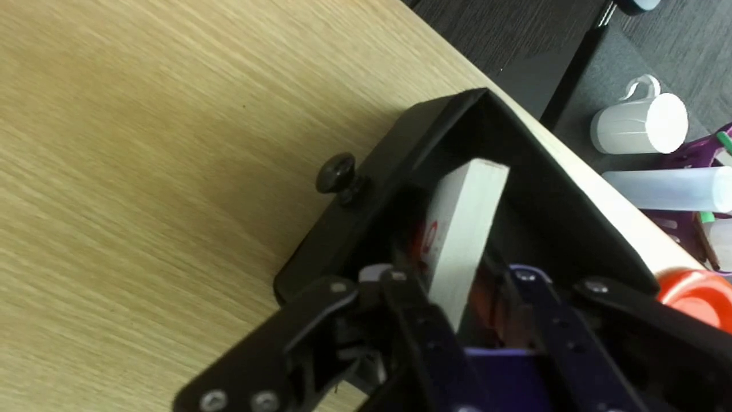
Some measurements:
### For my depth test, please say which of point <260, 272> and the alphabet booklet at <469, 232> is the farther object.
point <260, 272>

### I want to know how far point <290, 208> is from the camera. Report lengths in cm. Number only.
22.8

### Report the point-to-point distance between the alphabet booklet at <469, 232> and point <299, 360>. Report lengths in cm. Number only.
7.6

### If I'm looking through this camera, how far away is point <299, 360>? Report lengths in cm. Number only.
9.6

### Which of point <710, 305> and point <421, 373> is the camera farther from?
point <710, 305>

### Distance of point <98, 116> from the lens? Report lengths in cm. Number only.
19.3

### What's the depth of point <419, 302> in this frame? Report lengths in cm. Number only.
10.6

